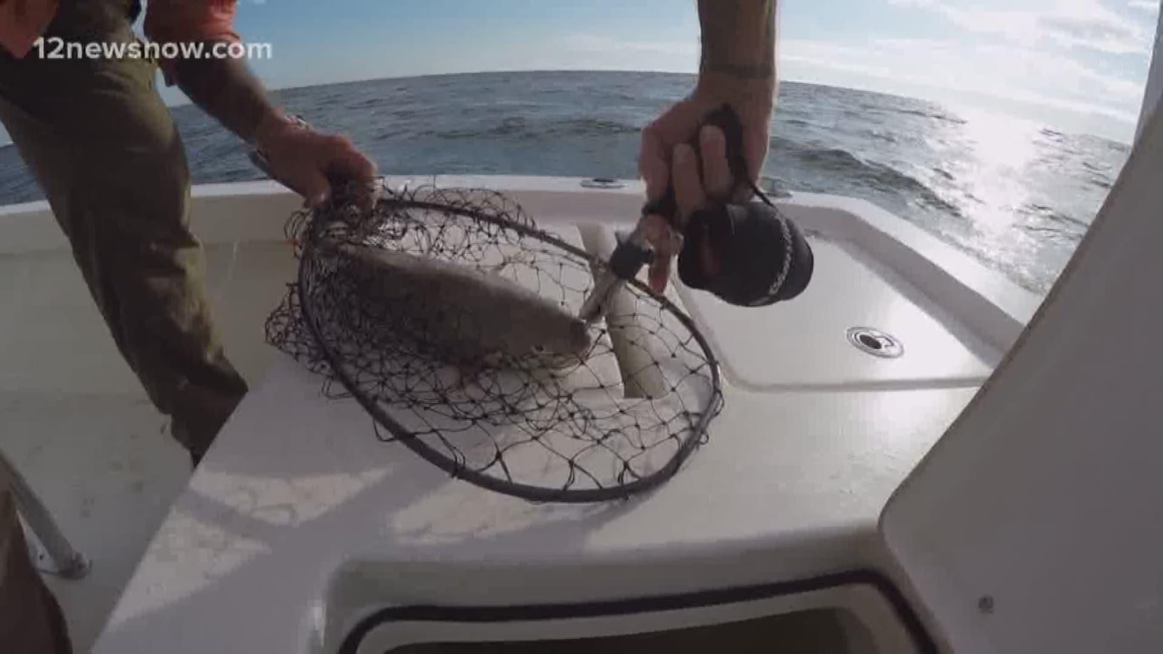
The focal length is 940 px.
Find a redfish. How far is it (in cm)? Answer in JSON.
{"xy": [471, 311], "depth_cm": 111.7}
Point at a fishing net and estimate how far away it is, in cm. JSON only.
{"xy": [504, 390], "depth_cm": 106.5}
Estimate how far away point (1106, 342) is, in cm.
70.5
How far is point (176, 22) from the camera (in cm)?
138.5
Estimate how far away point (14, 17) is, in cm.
109.8
